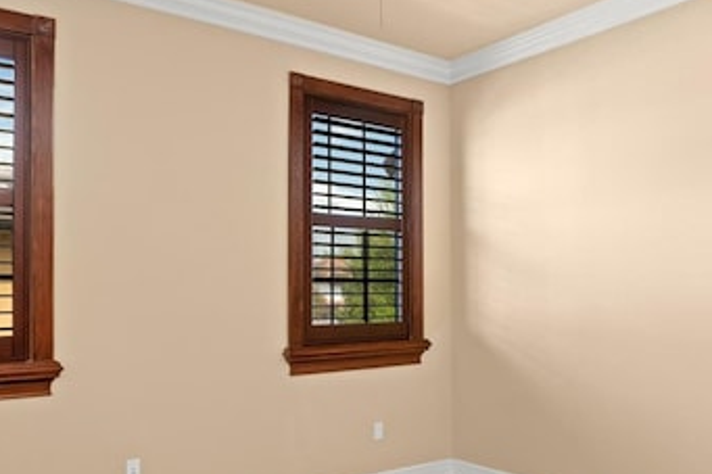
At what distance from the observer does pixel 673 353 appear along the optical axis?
3.47m

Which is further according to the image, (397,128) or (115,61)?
(397,128)

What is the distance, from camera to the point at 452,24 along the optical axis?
13.6 ft

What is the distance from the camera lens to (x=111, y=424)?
3.25 m

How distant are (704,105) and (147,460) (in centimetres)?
324

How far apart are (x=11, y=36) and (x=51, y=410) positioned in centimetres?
170

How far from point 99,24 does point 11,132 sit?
2.27 ft

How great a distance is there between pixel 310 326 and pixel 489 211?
4.64 feet

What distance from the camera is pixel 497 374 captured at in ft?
14.4

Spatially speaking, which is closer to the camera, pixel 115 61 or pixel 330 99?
pixel 115 61

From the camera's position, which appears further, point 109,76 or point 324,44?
point 324,44

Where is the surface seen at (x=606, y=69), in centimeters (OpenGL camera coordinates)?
(137, 90, -391)

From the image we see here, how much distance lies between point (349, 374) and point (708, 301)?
2.01m

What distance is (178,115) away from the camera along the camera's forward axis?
142 inches

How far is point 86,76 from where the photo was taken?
3.35 metres

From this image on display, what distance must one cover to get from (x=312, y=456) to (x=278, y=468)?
24 cm

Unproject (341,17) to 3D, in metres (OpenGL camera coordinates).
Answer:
(-0.08, 1.21, -4.03)

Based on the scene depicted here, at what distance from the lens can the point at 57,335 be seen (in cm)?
314

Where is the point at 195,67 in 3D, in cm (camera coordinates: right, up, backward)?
(-84, 87, -371)

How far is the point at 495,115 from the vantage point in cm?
454

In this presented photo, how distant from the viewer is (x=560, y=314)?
4.03 metres
